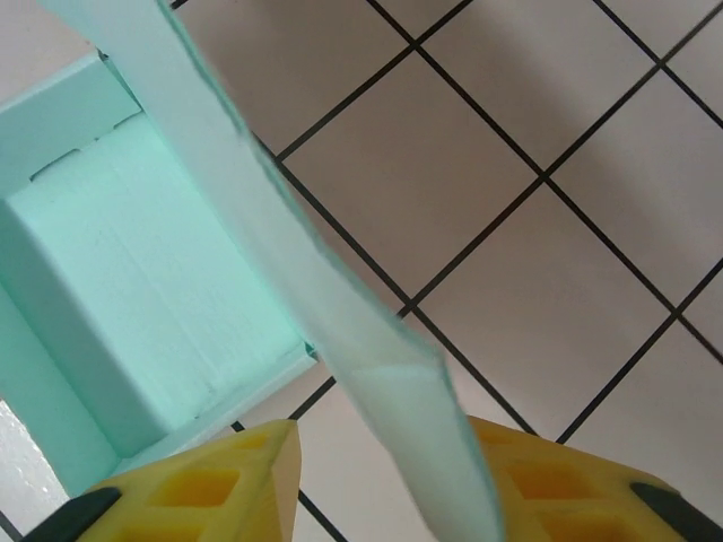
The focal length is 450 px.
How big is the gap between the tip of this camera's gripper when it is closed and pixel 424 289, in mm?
137

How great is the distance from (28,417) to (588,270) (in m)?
0.27

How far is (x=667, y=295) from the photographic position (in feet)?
0.77

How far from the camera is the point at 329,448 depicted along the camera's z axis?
8.30 inches

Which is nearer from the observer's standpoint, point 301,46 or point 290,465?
point 290,465

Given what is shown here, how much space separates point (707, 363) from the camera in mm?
231

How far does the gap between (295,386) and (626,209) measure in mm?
197

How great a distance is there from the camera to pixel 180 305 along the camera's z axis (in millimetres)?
213

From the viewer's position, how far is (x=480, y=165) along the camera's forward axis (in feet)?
0.77

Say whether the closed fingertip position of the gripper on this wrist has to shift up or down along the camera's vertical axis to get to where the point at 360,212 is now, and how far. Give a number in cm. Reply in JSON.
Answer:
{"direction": "up", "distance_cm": 6.6}

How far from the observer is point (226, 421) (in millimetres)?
178

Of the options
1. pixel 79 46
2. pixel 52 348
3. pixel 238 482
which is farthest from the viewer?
pixel 79 46

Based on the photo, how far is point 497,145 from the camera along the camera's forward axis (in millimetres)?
237

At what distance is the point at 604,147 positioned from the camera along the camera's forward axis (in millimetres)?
242

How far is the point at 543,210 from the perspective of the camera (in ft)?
0.77

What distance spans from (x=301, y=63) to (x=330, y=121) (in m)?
0.04

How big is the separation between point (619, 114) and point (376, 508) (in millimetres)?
244

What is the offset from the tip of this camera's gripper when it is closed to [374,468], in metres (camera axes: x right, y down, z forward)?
(0.004, 0.057, 0.118)

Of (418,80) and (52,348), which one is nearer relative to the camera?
(52,348)

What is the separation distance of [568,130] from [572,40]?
54mm

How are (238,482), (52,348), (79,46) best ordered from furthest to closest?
(79,46), (52,348), (238,482)

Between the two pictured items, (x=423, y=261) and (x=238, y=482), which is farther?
(x=423, y=261)

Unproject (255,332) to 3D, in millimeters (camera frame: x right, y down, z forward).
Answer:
(-50, 27, 214)

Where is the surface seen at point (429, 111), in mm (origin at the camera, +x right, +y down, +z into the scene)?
(37, -88, 237)

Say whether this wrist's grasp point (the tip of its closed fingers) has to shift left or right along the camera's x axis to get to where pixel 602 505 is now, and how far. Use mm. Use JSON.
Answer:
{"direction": "right", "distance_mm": 30}

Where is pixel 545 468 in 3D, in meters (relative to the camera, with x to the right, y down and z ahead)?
(0.029, 0.030, 0.070)

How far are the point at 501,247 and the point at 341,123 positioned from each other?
0.10m
